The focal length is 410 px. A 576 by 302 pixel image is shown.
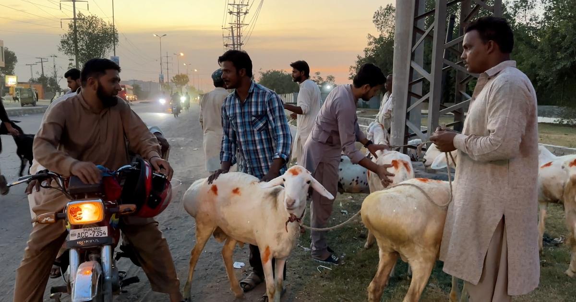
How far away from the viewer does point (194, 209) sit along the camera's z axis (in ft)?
13.6

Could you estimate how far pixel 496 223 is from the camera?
2.60m

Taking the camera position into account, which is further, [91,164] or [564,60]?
[564,60]

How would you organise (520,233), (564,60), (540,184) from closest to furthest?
(520,233) → (540,184) → (564,60)

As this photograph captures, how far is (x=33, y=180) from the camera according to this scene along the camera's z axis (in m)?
2.75

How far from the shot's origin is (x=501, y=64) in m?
2.54

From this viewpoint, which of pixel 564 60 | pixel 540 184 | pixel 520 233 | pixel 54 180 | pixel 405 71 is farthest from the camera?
pixel 564 60

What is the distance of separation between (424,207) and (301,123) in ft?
16.2

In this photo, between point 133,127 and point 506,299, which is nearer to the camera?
point 506,299

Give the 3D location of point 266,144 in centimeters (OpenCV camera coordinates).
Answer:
(-22, -7, 423)

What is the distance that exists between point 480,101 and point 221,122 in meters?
4.53

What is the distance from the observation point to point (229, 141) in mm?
4441

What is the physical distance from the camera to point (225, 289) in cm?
435

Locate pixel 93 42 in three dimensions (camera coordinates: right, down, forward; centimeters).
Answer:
(-2349, -1310, 4925)

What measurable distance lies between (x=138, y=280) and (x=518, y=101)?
3420 millimetres

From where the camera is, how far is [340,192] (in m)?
5.94

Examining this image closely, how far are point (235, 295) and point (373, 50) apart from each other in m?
39.7

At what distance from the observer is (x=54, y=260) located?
10.7ft

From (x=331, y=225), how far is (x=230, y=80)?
10.9 feet

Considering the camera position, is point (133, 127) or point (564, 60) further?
point (564, 60)

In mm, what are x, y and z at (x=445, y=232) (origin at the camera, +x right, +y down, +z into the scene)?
(1118, 580, 2887)

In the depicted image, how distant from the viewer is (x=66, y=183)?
2764mm

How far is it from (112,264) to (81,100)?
131cm
